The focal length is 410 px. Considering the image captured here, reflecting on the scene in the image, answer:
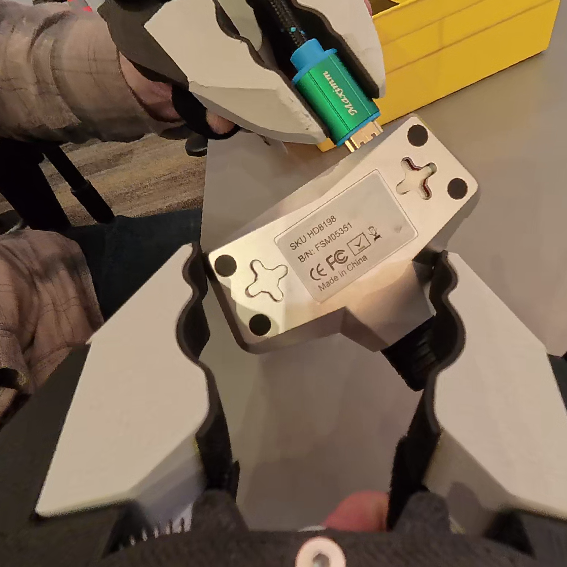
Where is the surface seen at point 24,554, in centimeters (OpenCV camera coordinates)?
(-3.4, 3.6, 5.7)

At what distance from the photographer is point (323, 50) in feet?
0.46

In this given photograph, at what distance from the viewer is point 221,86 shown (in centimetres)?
14.9

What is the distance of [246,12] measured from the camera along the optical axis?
0.18 meters

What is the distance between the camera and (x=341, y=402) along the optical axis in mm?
231

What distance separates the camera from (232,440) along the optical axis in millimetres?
237

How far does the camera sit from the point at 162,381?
0.08m

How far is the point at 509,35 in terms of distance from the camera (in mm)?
379

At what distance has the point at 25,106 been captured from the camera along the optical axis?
340mm

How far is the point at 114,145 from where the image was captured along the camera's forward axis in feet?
7.75
